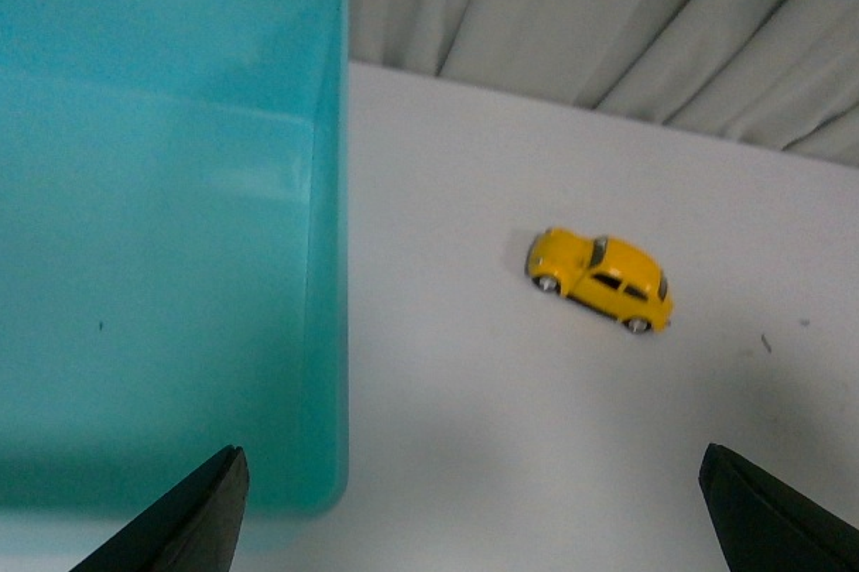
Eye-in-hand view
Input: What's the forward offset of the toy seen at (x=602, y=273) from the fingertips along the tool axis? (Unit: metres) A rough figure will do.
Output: Around 0.26 metres
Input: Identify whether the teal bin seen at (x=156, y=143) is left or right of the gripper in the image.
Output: Left
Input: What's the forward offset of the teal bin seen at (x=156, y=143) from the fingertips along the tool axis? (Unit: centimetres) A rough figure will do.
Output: Around 30 centimetres
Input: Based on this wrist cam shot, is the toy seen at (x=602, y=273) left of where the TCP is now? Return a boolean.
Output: False
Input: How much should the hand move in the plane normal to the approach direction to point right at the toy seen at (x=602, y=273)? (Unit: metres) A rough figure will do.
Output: Right 0.11 metres / down 0.08 metres
